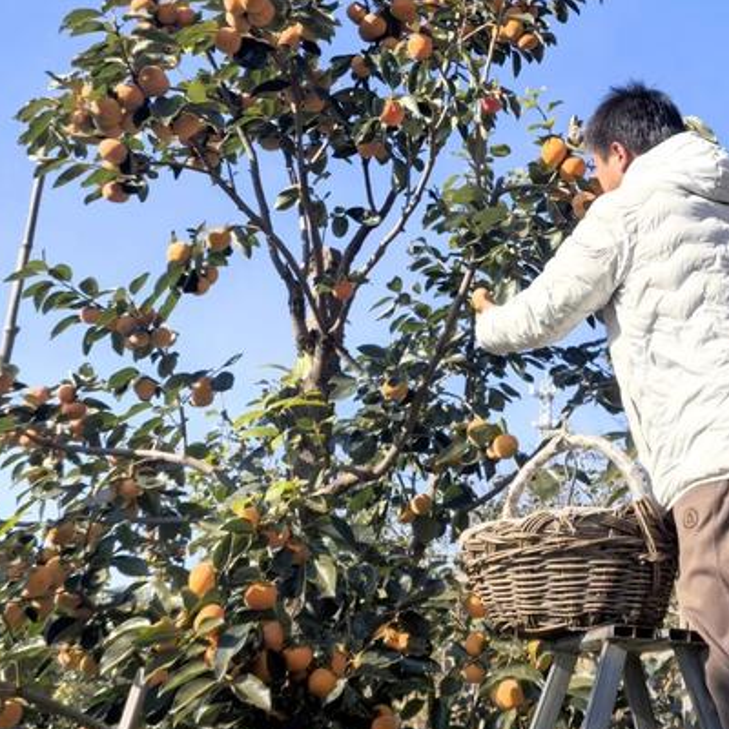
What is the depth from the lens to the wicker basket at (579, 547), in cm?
137.3
